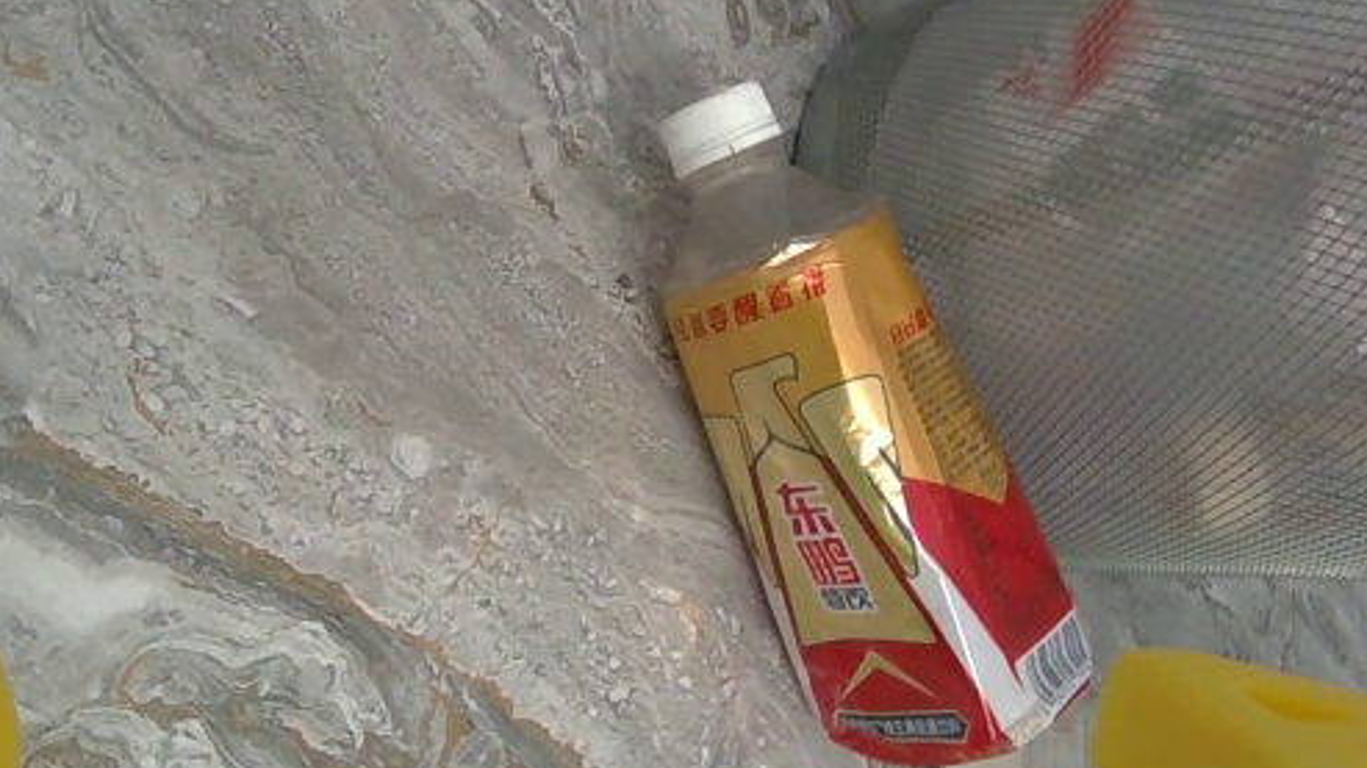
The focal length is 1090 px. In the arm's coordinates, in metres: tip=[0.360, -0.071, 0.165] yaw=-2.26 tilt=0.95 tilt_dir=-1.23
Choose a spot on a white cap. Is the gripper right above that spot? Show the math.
White cap: pixel (722, 128)
Going straight down, the gripper lands at: (101, 688)
Offset right in the image ≈ 0.127 m
Offset up in the image ≈ 0.138 m
Image right, in the arm's axes = (cos(yaw), sin(yaw)) = (cos(-2.26), sin(-2.26)) = (-0.636, -0.772)
Image up, in the arm's axes = (-sin(yaw), cos(yaw)) = (0.772, -0.636)
Move = offset right · image right + offset up · image up = 0.127 · (-0.636, -0.772) + 0.138 · (0.772, -0.636) = (0.026, -0.186) m
Goal = tip + move = (0.360, -0.071) + (0.026, -0.186) = (0.386, -0.257) m
Length of the move = √(0.026² + (-0.186)²) = 0.188 m
Lined up (within 0.02 m)? 0.188 ≥ 0.02, so no
